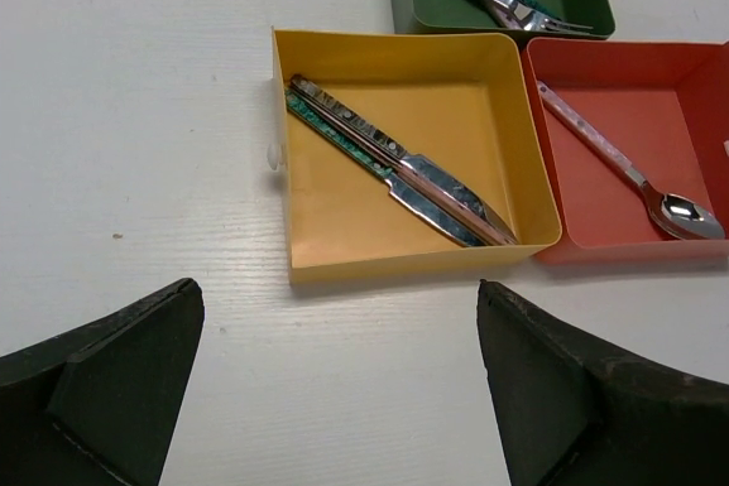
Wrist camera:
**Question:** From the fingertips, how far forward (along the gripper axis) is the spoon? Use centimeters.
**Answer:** Around 19.9cm.

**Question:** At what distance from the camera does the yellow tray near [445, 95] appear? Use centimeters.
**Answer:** Around 44.4cm.

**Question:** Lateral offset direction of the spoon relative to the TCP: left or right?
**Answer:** Right.

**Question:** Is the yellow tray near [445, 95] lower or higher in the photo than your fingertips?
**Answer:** Higher.

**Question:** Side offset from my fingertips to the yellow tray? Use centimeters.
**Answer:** Right 8.3cm.

